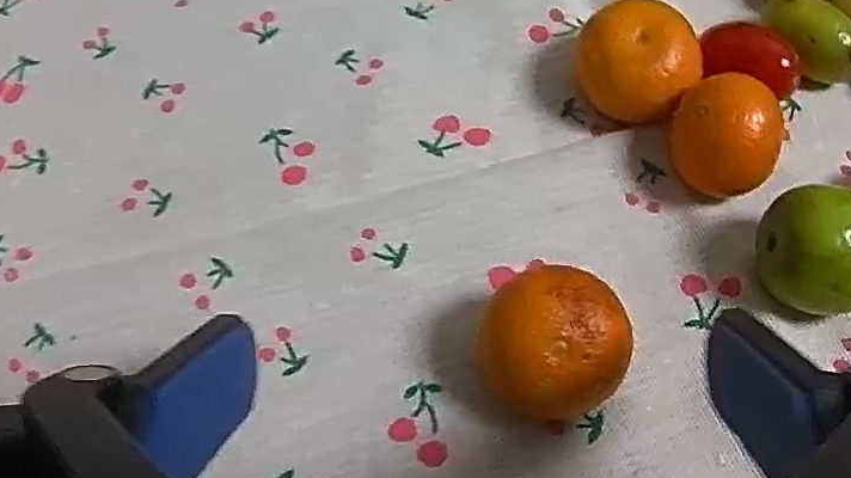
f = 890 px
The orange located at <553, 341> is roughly 3.0 cm across.
